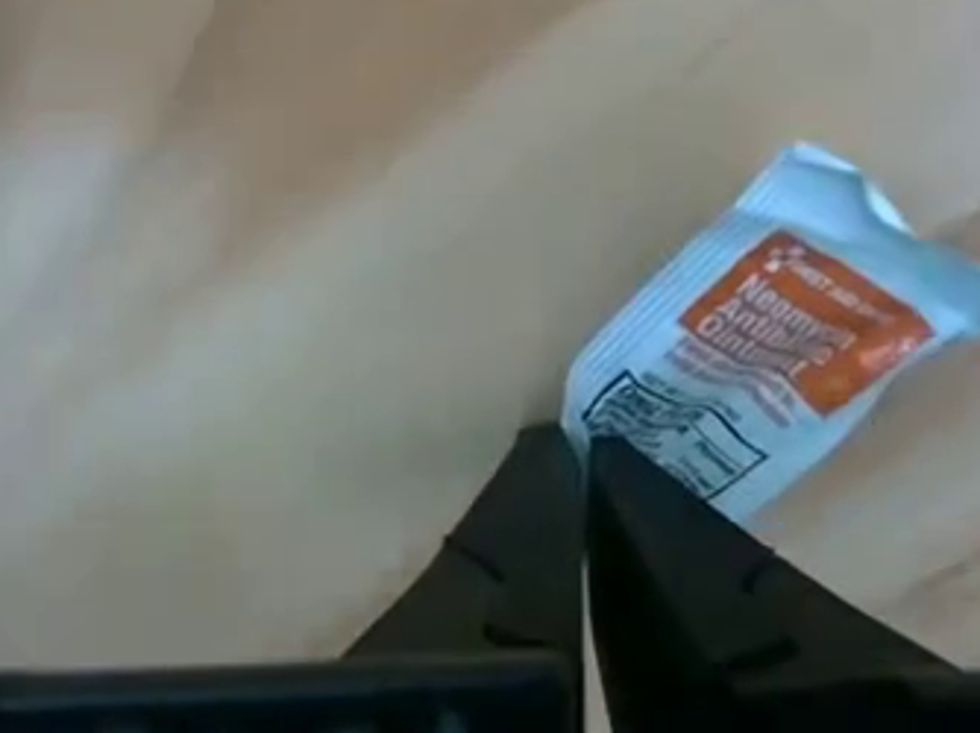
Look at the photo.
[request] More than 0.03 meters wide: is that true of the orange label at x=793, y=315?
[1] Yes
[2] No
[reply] 2
